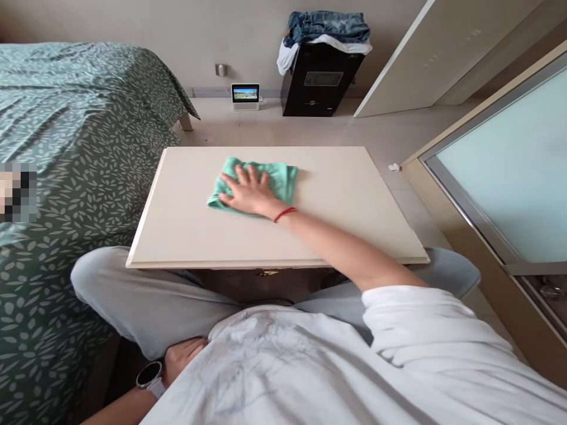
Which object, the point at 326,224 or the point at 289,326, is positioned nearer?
the point at 326,224

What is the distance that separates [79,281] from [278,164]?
1.601ft

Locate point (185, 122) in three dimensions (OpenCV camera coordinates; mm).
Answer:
(-676, -821, 1169)

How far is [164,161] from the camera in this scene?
41.0cm

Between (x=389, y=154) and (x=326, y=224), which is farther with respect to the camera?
(x=389, y=154)

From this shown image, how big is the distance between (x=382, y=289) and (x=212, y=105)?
5.862 ft

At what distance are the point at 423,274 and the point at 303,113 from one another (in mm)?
1610

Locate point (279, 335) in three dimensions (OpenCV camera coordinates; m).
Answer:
(-0.009, 0.283, 0.318)

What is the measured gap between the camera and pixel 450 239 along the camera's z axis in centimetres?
129.8

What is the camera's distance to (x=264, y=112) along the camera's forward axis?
146.5cm

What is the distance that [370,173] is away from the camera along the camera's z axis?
504 millimetres

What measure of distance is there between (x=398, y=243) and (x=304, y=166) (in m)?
0.29

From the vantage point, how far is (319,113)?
1.53m

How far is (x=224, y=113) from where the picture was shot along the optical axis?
53.48 inches

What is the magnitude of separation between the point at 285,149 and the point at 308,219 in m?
0.31

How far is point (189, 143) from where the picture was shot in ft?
4.04

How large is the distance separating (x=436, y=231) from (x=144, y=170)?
1.66m

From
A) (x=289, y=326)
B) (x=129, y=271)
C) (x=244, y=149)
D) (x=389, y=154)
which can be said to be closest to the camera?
(x=129, y=271)

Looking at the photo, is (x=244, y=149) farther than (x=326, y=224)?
Yes

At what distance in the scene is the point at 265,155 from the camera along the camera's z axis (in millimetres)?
475

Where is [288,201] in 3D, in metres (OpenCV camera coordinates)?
(0.008, -0.030, 0.392)

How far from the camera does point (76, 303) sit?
30.3 cm

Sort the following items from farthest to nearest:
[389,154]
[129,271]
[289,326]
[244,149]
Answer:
[389,154] > [244,149] > [289,326] > [129,271]
